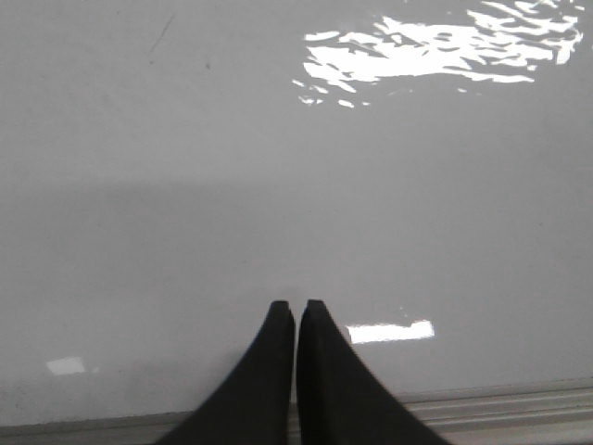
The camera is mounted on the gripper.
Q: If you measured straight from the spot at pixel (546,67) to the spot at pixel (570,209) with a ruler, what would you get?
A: 51 mm
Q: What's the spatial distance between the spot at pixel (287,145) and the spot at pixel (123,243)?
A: 65 mm
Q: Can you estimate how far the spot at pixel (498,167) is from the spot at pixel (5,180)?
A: 170 mm
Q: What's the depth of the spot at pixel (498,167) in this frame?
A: 158 mm
